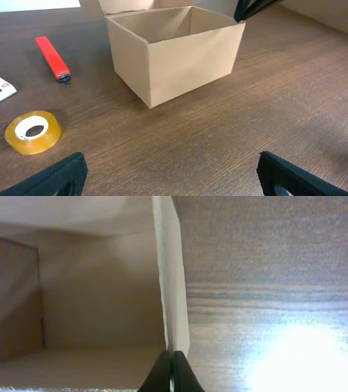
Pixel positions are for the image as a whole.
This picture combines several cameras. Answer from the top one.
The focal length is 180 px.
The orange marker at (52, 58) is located 29.9 cm from the end effector's fingertips.
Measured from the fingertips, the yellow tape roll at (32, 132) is 23.5 cm away.
